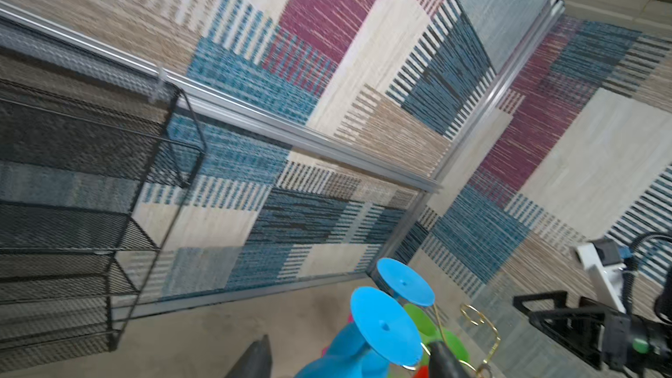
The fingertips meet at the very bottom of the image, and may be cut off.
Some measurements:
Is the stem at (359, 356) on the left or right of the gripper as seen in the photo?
right

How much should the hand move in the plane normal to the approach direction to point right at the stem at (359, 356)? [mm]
right by 13 mm; down by 169 mm

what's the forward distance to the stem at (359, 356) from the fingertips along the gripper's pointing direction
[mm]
120 mm

